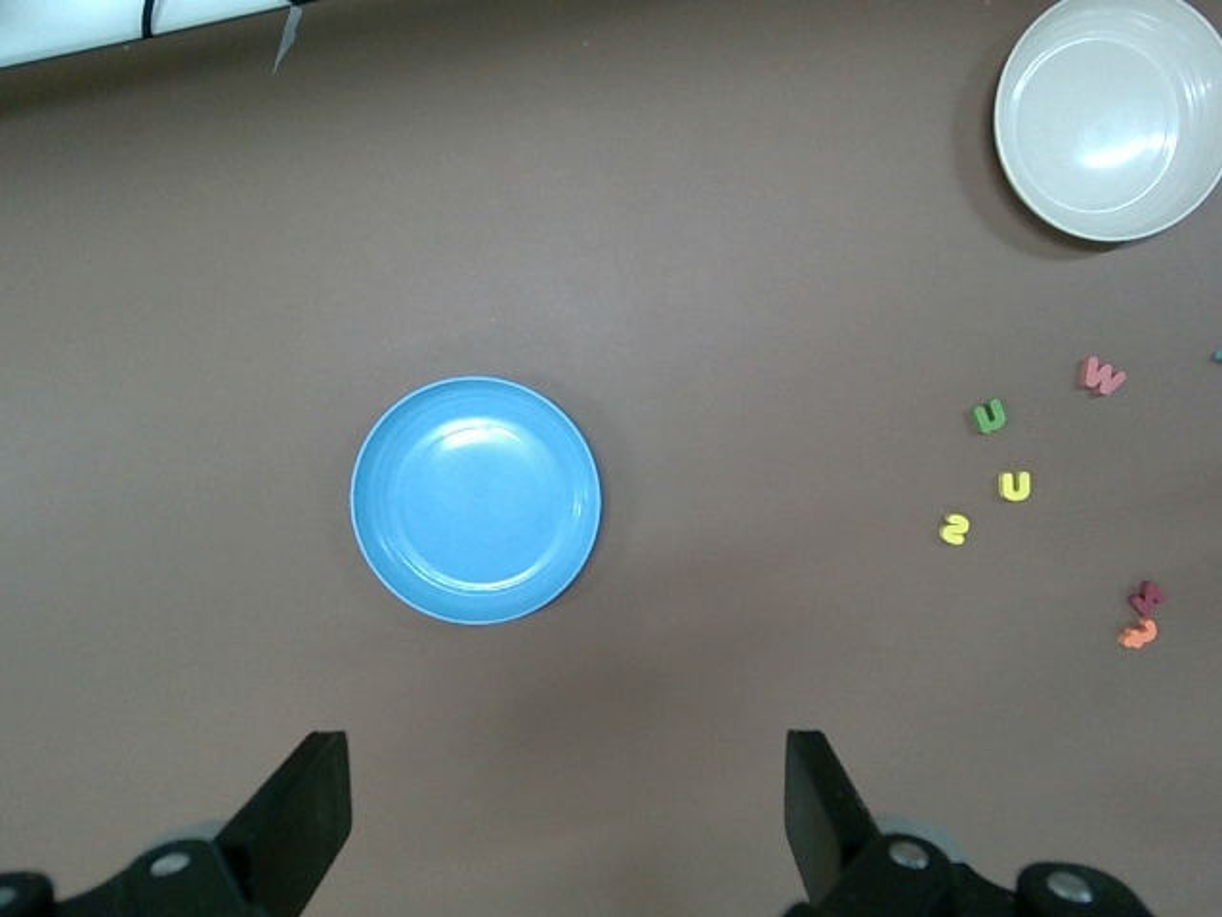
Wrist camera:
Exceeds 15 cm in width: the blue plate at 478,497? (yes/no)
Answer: Yes
